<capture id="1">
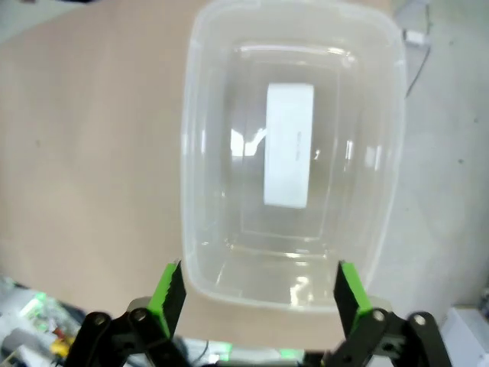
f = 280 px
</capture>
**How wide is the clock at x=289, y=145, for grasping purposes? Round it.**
2 inches

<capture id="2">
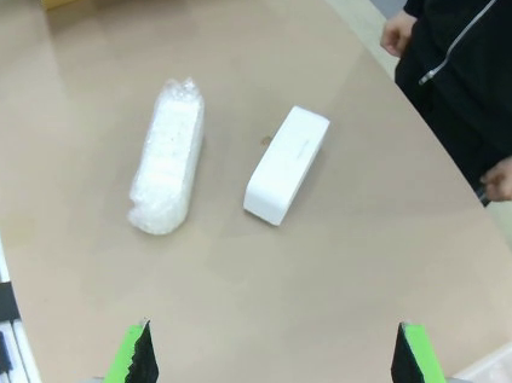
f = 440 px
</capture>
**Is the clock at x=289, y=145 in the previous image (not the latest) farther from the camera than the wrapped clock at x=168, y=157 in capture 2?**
No

